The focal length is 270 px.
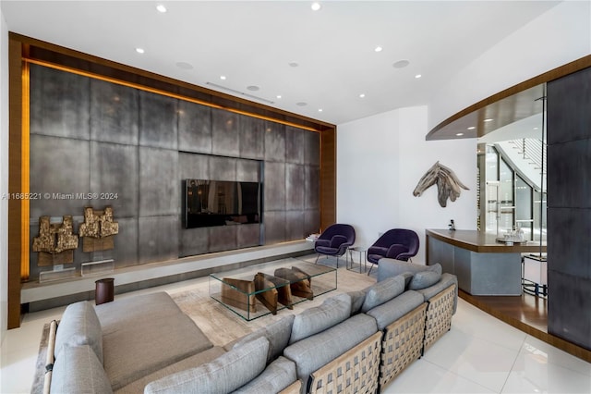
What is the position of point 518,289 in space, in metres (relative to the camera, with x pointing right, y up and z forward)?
(3.23, -1.34, 3.88)

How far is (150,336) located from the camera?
6.96ft

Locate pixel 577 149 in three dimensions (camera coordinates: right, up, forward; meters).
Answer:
(2.72, 0.46, 2.58)

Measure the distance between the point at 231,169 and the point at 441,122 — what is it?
4.10 meters

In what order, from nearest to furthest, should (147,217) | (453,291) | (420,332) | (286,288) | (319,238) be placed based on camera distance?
1. (420,332)
2. (453,291)
3. (286,288)
4. (147,217)
5. (319,238)

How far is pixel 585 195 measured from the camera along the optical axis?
8.28ft

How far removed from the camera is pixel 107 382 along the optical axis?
138 cm

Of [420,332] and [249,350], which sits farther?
[420,332]

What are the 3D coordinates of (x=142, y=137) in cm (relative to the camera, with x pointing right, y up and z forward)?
(-258, 100, 452)

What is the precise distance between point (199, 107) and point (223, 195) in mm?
1773

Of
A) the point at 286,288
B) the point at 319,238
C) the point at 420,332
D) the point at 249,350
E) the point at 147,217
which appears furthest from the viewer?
the point at 319,238

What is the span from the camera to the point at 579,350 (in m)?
2.58

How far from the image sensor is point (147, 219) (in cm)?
459

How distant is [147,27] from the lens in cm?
306

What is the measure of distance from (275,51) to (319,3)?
105 centimetres

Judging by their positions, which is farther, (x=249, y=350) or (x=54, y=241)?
(x=54, y=241)

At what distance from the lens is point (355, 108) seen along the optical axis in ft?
19.3

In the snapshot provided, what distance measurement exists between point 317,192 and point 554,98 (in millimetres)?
5261

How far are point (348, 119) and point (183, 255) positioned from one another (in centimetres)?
489

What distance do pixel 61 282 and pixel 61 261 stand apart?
33 centimetres

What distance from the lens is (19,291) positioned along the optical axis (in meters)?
3.14

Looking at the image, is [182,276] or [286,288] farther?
[182,276]

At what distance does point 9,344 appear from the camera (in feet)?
9.17
